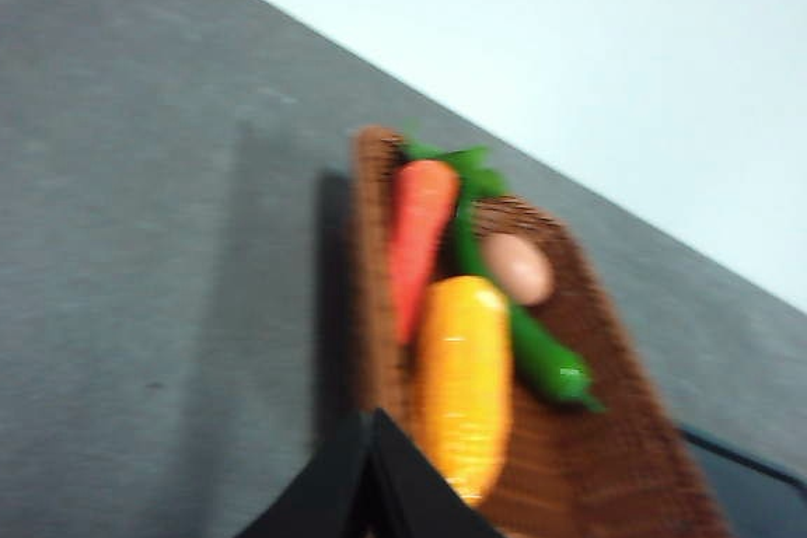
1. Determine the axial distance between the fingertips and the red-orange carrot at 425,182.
roughly 287 mm
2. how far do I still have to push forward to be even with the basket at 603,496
roughly 174 mm
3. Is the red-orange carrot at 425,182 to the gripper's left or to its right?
right
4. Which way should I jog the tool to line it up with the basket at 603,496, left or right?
right
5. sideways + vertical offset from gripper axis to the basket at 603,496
right 124 mm, then down 160 mm
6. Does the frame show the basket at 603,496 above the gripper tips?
no
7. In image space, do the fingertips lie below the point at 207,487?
no
